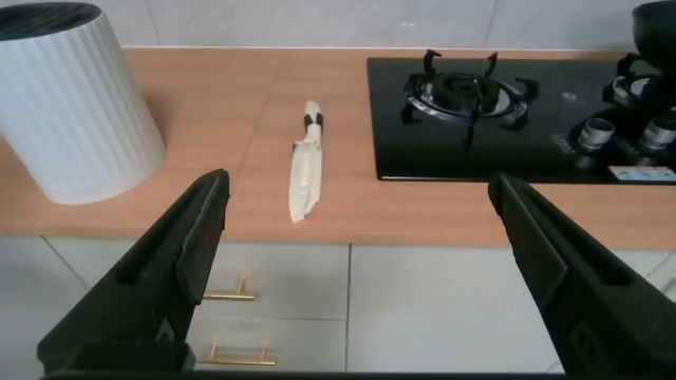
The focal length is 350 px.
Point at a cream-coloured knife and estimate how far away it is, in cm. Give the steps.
Pixel: (304, 164)
Edge pixels: (290, 161), (321, 163)
Apparent span = sqrt((321 - 290)**2 + (163 - 161)**2) = 31 px
Actual span ~ 4.4 cm
Distance from the camera = focal length * actual span / apparent span = 350 * 4.4 / 31 = 49.7 cm
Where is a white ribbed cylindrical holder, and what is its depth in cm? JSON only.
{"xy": [77, 100], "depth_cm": 36.3}
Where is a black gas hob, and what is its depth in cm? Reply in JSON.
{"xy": [507, 100], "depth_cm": 61.5}
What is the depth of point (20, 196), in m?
0.439
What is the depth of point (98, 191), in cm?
42.7
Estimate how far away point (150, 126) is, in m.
0.462
